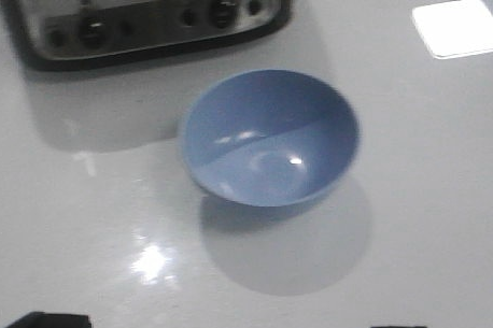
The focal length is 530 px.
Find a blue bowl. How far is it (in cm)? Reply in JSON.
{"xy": [269, 139], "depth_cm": 44.8}
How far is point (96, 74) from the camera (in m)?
0.51
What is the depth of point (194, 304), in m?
0.38
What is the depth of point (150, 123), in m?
0.47
